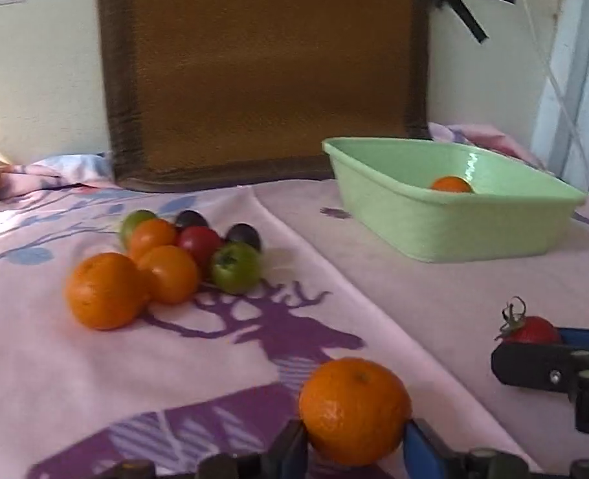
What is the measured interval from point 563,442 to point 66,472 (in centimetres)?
20.0

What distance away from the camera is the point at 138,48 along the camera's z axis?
0.47 meters

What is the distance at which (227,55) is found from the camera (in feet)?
1.64

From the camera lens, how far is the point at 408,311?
0.26 m

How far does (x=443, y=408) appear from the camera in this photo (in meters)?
0.18

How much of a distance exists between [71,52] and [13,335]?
352 millimetres

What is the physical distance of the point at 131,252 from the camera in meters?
0.27

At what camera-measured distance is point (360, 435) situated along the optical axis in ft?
0.43

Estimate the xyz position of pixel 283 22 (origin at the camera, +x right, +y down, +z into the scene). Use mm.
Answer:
(-19, -244, 503)

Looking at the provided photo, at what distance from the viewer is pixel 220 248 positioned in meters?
0.27

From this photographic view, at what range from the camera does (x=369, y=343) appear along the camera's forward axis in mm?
227

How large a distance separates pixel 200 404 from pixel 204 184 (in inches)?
11.94

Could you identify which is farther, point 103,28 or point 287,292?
point 103,28

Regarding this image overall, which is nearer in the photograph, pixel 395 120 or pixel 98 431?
pixel 98 431

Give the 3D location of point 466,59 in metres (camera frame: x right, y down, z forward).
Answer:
(0.233, -0.266, 0.627)

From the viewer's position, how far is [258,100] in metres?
0.53

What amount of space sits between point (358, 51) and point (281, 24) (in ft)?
0.33

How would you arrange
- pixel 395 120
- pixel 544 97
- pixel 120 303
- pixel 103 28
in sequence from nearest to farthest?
pixel 120 303
pixel 103 28
pixel 395 120
pixel 544 97

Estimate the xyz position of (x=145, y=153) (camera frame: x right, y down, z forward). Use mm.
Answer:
(-163, -97, 507)

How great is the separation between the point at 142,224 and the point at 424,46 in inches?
17.77

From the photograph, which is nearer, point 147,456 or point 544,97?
point 147,456

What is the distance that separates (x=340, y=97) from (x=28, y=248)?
1.268 ft

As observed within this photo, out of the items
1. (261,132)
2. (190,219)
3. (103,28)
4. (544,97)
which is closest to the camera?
(190,219)
